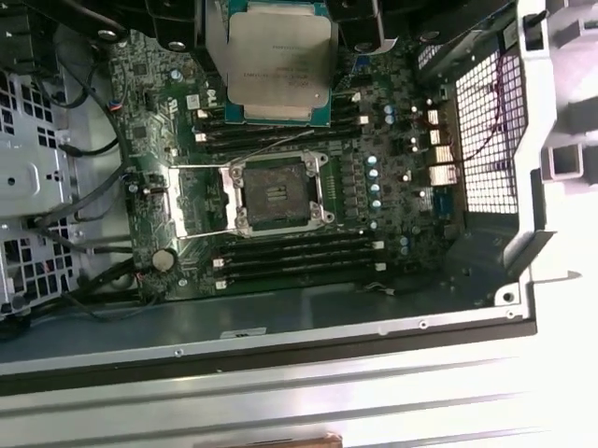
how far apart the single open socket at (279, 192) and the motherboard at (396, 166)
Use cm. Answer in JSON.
{"value_cm": 11.3}

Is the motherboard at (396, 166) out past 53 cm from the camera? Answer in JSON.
{"value": false}

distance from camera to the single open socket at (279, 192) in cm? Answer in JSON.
{"value_cm": 35.0}

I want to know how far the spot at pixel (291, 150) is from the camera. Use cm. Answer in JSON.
{"value_cm": 34.9}

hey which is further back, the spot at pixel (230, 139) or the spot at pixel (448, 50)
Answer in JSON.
{"value": "spot at pixel (230, 139)"}

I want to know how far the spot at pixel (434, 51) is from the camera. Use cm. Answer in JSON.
{"value_cm": 29.9}

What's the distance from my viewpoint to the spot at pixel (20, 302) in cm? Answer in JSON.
{"value_cm": 28.6}

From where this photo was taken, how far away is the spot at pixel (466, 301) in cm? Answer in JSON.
{"value_cm": 25.2}

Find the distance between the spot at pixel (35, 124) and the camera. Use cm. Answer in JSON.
{"value_cm": 32.8}

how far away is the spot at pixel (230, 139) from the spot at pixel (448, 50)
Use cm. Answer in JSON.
{"value_cm": 19.6}

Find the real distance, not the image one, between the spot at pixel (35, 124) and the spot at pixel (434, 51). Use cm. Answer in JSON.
{"value_cm": 35.0}

